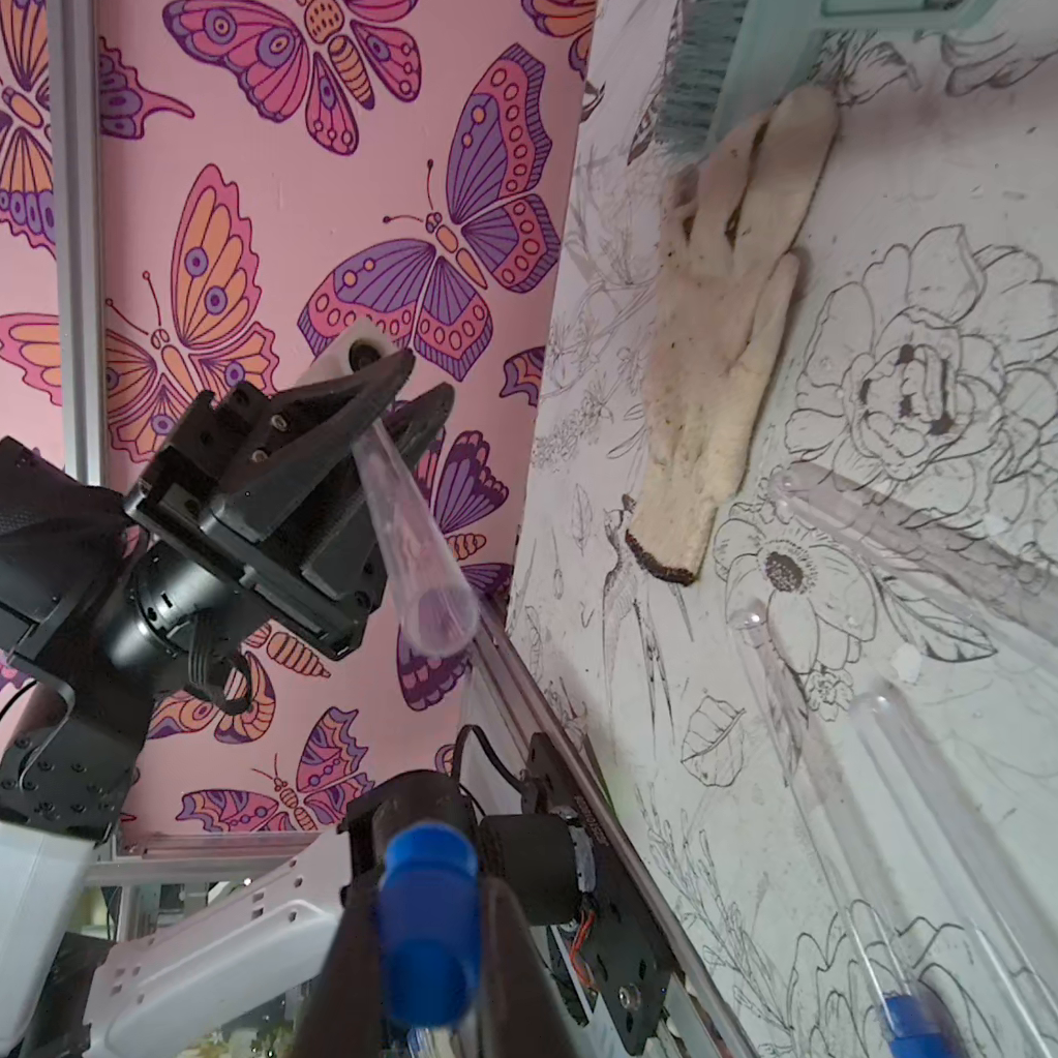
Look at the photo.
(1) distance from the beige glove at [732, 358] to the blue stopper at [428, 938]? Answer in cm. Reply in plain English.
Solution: Looks like 29.7cm.
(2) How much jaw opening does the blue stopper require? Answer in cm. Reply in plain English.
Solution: My estimate is 1.2cm.
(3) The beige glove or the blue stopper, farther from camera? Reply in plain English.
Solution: The beige glove is deeper.
